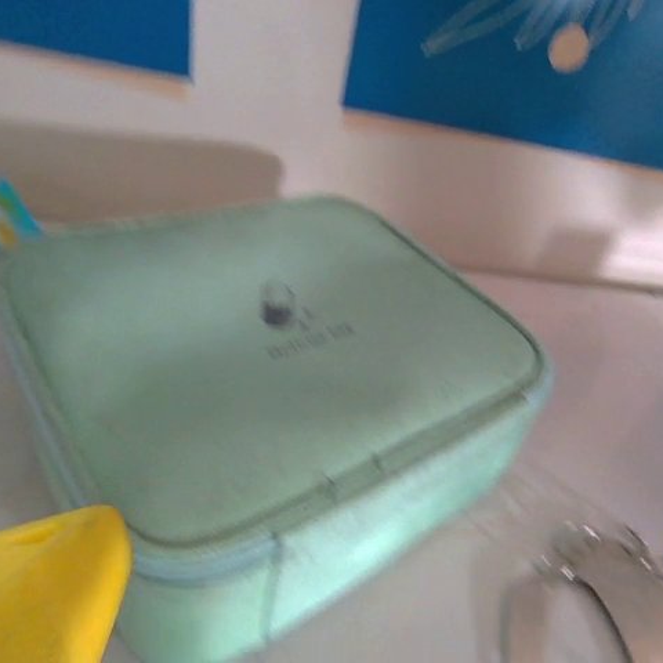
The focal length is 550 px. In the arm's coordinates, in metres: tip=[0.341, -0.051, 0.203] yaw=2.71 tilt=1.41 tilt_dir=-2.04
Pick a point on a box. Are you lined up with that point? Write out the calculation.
Box: at (265, 373)
Where the gripper would land if lowered vertically: below the image
Error right in the image ~ -0.041 m
Error up in the image ~ 0.144 m
Image right, in the arm's axes = (cos(yaw), sin(yaw)) = (cos(2.71), sin(2.71)) = (-0.908, 0.418)
Image up, in the arm's axes = (-sin(yaw), cos(yaw)) = (-0.418, -0.908)
Move = error right * image right + error up * image up = -0.041 * (-0.908, 0.418) + 0.144 * (-0.418, -0.908) = (-0.023, -0.148) m
Target = tip + move = (0.341, -0.051) + (-0.023, -0.148) = (0.318, -0.199) m
Length of the move = sqrt((-0.023)**2 + (-0.148)**2) = 0.150 m
Lined up (within 0.02 m)? 0.150 >= 0.02, so no
